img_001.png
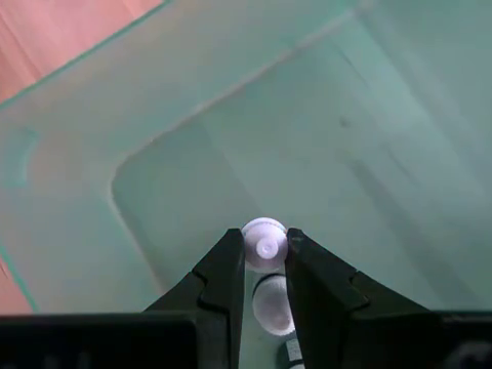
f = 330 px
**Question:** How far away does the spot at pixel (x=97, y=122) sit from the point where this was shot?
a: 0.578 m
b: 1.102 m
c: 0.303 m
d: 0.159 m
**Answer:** d

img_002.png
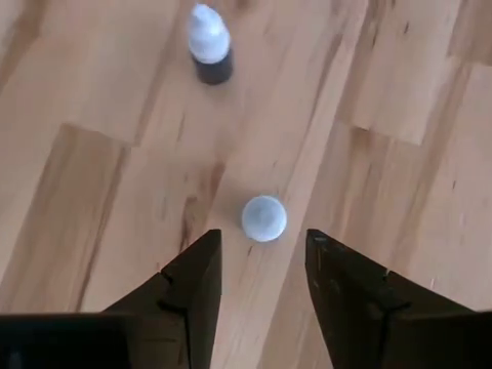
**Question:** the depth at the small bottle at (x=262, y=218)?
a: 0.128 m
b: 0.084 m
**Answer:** a

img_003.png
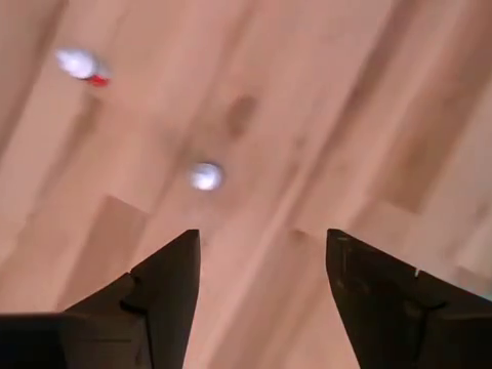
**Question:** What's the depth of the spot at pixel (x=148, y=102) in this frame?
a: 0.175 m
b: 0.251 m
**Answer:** b

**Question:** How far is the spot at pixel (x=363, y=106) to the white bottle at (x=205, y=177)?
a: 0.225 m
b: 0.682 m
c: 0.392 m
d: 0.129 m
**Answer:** d

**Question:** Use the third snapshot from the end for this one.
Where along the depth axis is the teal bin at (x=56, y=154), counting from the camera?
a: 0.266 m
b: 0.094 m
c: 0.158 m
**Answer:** c

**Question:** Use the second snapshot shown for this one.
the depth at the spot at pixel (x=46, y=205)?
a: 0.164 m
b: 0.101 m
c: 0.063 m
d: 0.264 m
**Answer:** a

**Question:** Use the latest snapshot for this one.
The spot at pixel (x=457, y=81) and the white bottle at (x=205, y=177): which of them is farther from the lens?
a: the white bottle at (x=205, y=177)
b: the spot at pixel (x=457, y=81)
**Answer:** b

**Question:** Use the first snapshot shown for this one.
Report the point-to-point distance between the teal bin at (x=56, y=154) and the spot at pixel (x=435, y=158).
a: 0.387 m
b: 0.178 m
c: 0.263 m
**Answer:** b

